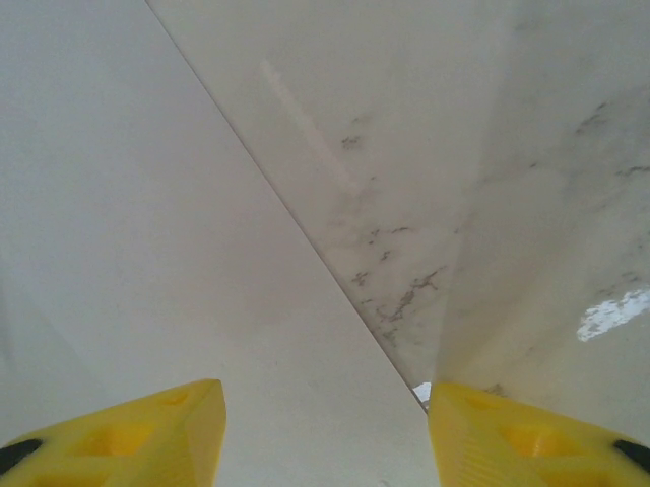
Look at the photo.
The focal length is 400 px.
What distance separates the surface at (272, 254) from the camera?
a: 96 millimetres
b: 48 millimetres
a

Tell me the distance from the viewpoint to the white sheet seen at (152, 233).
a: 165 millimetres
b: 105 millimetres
b

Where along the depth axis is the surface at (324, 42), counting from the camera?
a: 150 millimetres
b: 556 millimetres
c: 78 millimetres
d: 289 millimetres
c

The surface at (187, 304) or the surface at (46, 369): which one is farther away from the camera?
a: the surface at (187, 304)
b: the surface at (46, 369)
b

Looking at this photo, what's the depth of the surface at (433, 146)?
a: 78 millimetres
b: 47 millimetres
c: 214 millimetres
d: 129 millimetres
a

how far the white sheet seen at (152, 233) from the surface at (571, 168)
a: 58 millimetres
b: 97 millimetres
b

